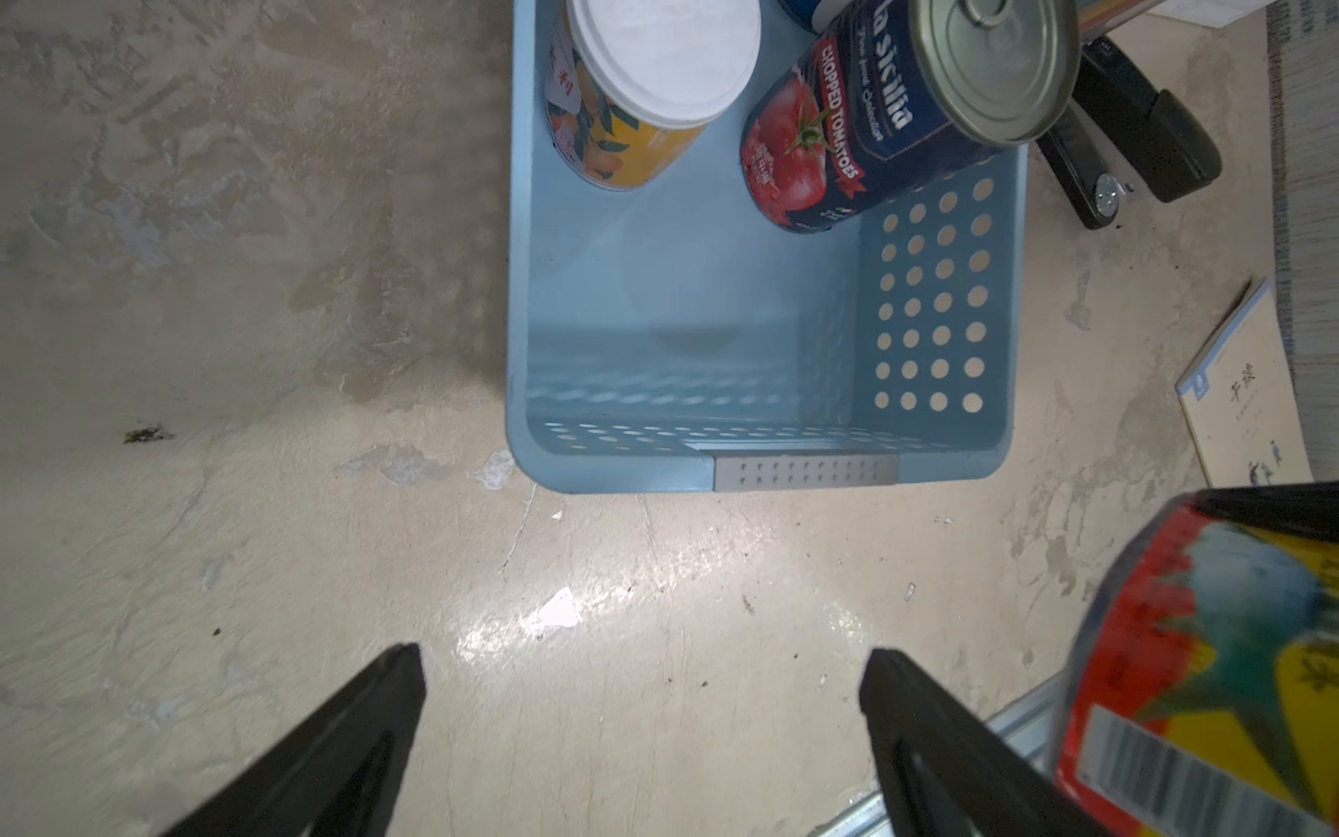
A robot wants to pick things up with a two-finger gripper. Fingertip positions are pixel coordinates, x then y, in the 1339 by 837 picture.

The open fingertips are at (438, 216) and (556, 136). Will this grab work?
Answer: Yes

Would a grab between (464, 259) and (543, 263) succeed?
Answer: No

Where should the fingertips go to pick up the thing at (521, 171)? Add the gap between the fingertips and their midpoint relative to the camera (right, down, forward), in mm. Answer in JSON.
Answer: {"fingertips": [[468, 182], [554, 197]], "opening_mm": 26, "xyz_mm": [-45, -66, 151]}

